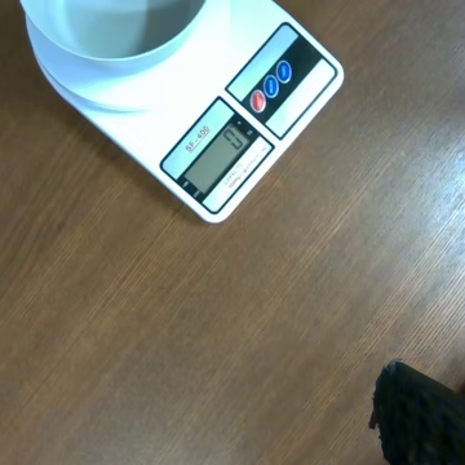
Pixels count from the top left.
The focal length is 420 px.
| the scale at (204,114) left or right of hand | right |
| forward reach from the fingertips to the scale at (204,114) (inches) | 9 |
